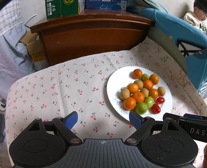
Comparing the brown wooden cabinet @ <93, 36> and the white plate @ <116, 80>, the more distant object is the brown wooden cabinet.
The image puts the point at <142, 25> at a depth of 12.5 inches.
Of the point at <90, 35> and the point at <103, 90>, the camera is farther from the point at <90, 35>.
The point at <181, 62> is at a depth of 9.2 inches.
